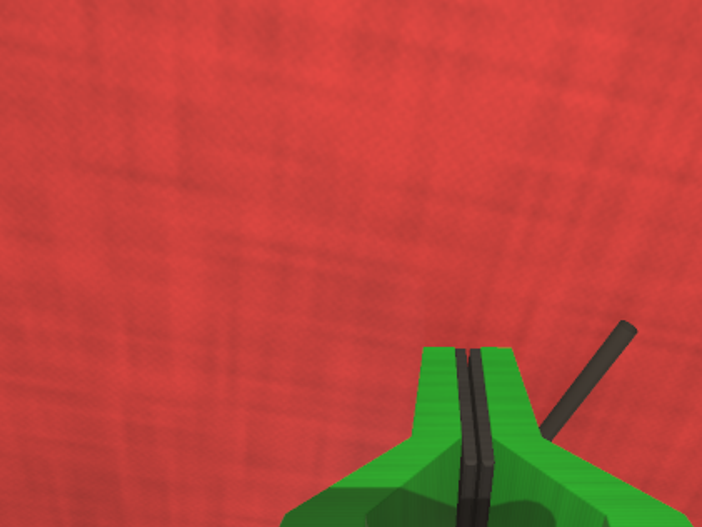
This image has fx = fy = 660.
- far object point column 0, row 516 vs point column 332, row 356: point column 0, row 516
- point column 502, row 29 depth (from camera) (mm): 92
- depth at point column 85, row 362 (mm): 130
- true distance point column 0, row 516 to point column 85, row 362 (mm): 56
